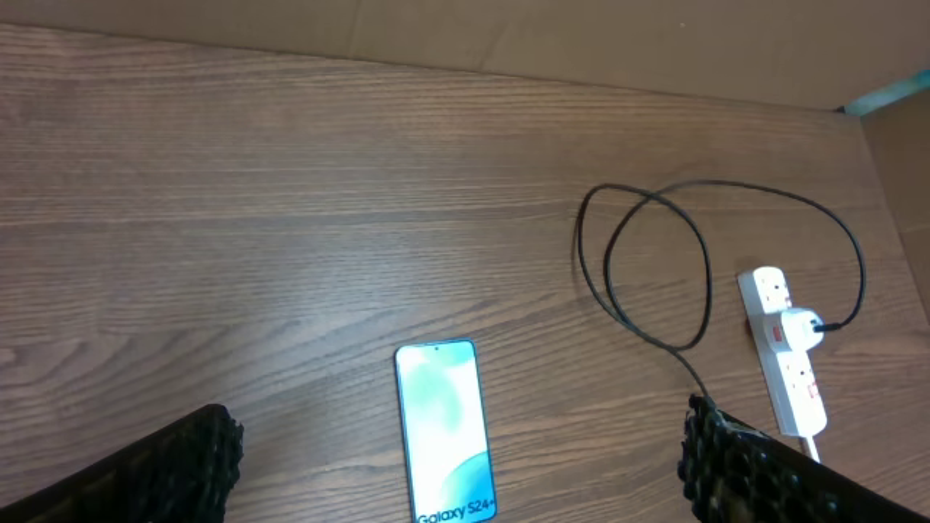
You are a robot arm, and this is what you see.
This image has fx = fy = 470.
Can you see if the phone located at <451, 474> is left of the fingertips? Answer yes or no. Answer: yes
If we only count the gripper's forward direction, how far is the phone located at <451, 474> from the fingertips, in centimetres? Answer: about 21.6 cm
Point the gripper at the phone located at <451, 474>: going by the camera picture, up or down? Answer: down
